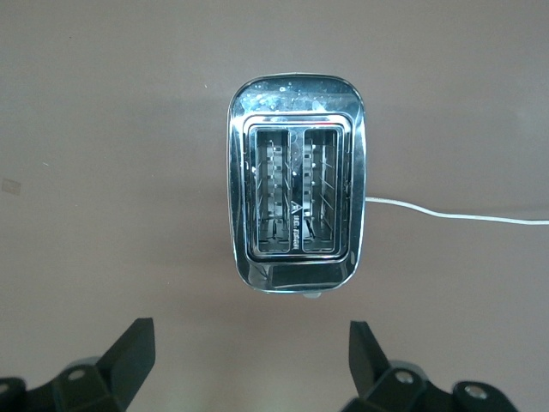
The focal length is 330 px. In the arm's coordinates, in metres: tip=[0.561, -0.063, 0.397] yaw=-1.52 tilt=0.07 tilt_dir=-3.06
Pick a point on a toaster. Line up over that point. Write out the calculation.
Toaster: pixel (296, 206)
Going straight down, the gripper lands at: (264, 223)
Offset right in the picture ~ 0.036 m
Offset up in the picture ~ 0.020 m
Picture right, in the arm's axes = (cos(yaw), sin(yaw)) = (cos(-1.52), sin(-1.52)) = (0.051, -0.999)
Picture up, in the arm's axes = (-sin(yaw), cos(yaw)) = (0.999, 0.051)
Move = offset right * picture right + offset up * picture up = 0.036 * (0.051, -0.999) + 0.020 * (0.999, 0.051) = (0.022, -0.035) m
New position = tip + move = (0.561, -0.063) + (0.022, -0.035) = (0.583, -0.098) m
Length of the move = sqrt(0.022**2 + (-0.035)**2) = 0.041 m
Lined up before the move (within 0.02 m)? 0.041 >= 0.02, so no
